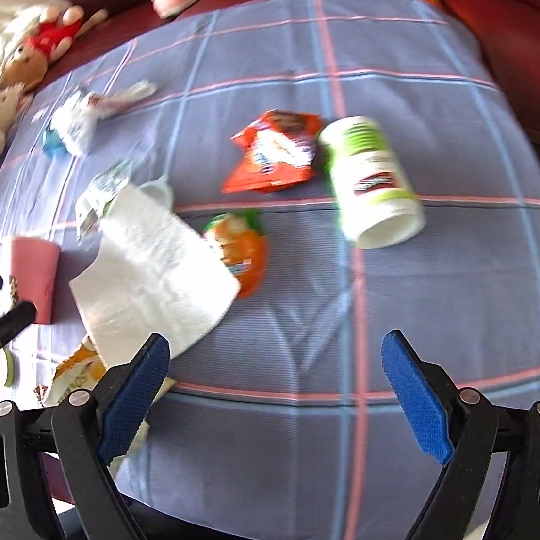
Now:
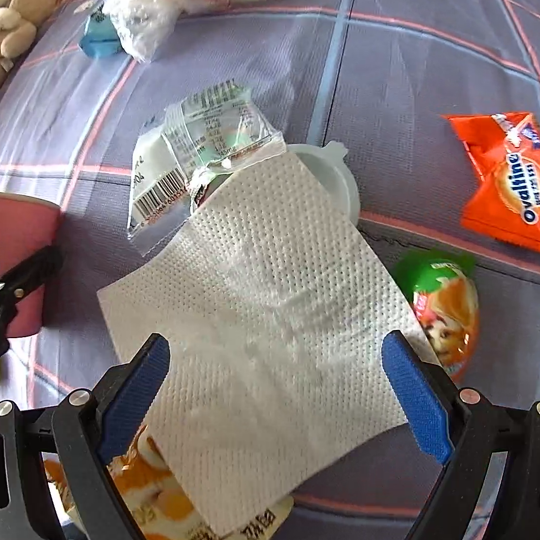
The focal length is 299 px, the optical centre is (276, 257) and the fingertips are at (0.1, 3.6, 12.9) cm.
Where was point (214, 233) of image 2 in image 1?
[113, 233]
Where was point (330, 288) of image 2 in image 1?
[164, 243]
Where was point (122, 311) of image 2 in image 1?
[82, 289]
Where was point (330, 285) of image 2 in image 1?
[163, 241]
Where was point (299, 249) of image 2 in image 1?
[145, 228]
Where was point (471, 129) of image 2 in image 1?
[245, 138]
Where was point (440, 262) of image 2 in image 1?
[221, 215]
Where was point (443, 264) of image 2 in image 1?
[221, 215]
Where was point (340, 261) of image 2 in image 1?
[164, 228]
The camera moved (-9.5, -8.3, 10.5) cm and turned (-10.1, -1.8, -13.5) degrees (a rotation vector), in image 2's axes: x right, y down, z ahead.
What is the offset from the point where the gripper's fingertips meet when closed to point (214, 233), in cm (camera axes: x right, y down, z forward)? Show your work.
Same point in image 1: (113, 233)
Lens distortion: too large to triangulate
Estimated depth: about 11.6 cm
Right of the camera = (x - centre x) * depth / focal length = (214 - 276) * 11.6 / 299 = -2.4 cm
Down from the camera = (y - centre y) * depth / focal length = (233 - 257) * 11.6 / 299 = -0.9 cm
From the fingertips = (right, down, depth) - fingertips = (-2.4, -0.9, 11.6) - (0.1, 3.6, 12.9) = (-2.5, -4.5, -1.3) cm
Between the fingers? no
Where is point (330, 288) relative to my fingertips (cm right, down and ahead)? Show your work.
Same point in image 1: (164, 243)
Lens distortion: too large to triangulate
Estimated depth: about 11.8 cm
Right of the camera = (x - centre x) * depth / focal length = (330 - 276) * 11.8 / 299 = 2.1 cm
Down from the camera = (y - centre y) * depth / focal length = (288 - 257) * 11.8 / 299 = 1.2 cm
From the fingertips = (right, down, depth) - fingertips = (2.1, 1.2, 11.8) - (0.1, 3.6, 12.9) = (2.0, -2.4, -1.1) cm
Between the fingers? no
